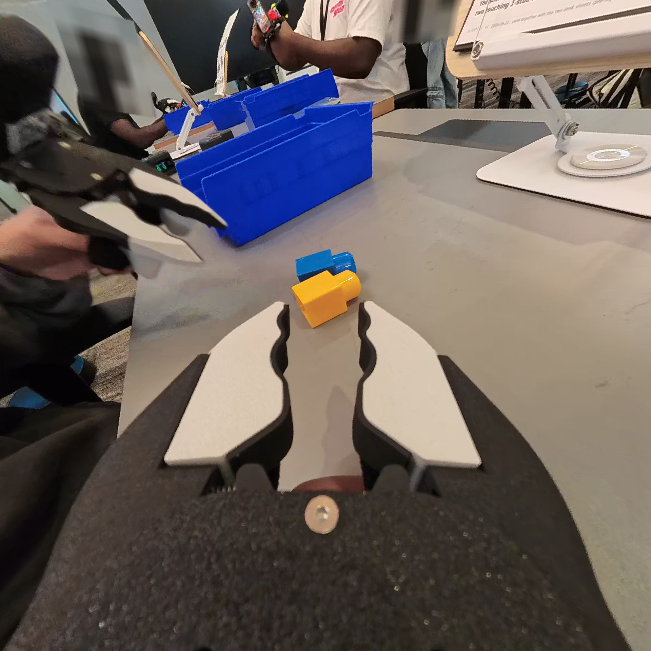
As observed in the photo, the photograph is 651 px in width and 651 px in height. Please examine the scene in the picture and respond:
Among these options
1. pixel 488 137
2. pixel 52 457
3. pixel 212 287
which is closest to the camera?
pixel 52 457

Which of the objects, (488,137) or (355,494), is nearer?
(355,494)

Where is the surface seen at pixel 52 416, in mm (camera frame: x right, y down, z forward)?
(-286, 95, 287)

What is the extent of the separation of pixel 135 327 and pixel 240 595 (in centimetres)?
36.9

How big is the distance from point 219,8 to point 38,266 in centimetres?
398.6

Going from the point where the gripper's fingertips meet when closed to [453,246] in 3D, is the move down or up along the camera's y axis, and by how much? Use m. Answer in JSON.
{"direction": "up", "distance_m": 0.072}

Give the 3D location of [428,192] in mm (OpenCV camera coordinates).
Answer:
(145, -186, 384)

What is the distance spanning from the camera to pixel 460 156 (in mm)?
441

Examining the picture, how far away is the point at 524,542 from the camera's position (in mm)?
49

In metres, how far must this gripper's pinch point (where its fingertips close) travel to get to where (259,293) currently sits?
0.192

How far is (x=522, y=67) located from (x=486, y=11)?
3.23 inches

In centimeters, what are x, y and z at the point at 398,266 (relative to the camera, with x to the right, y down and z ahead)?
(7.6, -6.1, 28.5)

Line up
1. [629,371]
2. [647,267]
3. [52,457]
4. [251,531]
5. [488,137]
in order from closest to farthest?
[251,531], [629,371], [647,267], [52,457], [488,137]

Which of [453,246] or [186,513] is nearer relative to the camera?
[186,513]

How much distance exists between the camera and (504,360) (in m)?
0.184

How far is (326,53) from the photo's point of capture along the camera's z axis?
954 mm

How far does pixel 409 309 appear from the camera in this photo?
239 mm

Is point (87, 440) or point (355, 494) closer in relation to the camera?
point (355, 494)

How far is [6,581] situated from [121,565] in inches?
10.19

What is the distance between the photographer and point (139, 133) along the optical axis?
5.795 ft

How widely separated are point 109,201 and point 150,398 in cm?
17.3

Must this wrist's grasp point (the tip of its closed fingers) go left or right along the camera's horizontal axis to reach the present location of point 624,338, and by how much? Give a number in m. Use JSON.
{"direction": "right", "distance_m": 0.191}

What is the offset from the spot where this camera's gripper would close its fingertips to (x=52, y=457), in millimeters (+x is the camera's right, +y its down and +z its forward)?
(-235, 123, 92)

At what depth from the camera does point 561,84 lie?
8.625 feet

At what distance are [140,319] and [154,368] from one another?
0.105 metres

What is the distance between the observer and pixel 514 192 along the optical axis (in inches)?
12.85

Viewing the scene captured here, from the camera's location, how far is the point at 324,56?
0.960 meters
